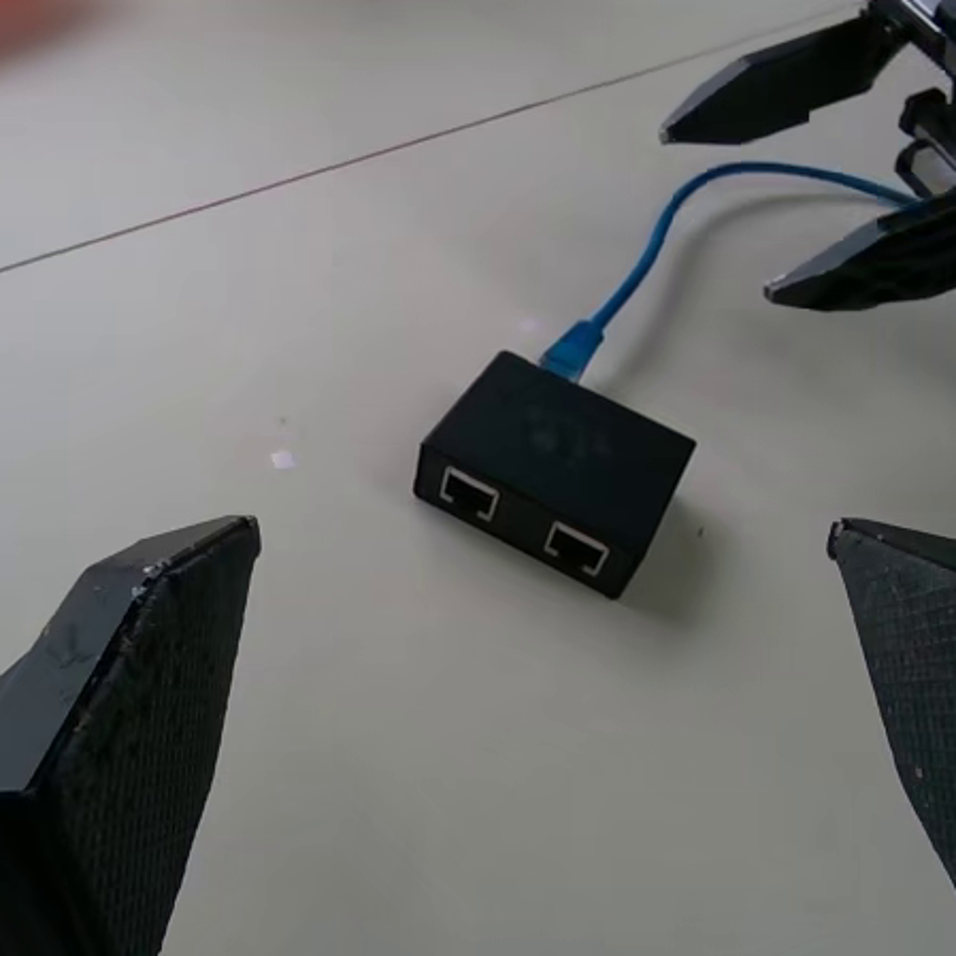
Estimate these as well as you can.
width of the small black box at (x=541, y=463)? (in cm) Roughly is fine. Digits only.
6

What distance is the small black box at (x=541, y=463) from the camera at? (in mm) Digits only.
206

